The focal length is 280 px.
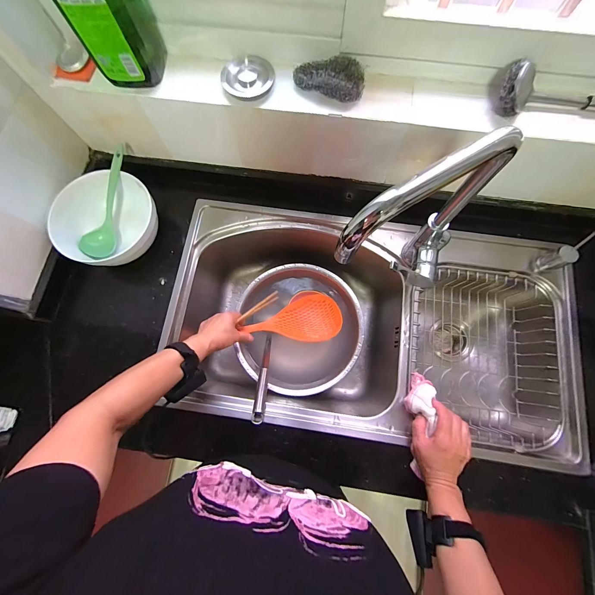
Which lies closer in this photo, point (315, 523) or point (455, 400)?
point (315, 523)

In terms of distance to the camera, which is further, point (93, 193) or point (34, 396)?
point (93, 193)

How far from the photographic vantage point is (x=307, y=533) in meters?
0.25

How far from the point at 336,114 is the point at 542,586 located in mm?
946

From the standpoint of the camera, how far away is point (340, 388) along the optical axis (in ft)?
2.38

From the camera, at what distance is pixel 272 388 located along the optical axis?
62.8cm

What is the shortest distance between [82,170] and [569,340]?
3.513ft

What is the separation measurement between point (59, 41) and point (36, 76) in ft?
0.25

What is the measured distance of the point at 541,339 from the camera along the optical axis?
1.899 ft

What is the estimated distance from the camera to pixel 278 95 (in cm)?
45.3

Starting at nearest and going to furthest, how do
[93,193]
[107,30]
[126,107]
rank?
[107,30]
[126,107]
[93,193]

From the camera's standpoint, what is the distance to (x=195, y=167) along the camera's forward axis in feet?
2.02

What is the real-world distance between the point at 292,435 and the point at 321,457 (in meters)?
0.06

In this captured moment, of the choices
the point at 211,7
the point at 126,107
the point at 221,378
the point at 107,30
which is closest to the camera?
the point at 107,30

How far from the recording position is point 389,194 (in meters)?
0.25

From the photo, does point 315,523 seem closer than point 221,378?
Yes

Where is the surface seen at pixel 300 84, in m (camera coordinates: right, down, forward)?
(0.004, -0.336, 0.442)

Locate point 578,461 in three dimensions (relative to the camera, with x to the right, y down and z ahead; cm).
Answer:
(50.1, 29.2, 49.9)

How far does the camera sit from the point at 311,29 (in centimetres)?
42.1

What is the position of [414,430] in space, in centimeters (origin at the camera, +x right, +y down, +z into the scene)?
(20.7, 23.5, 49.6)

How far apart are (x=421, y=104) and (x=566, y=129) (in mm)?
219

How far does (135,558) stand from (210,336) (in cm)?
45.4

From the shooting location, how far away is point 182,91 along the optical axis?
0.46 meters
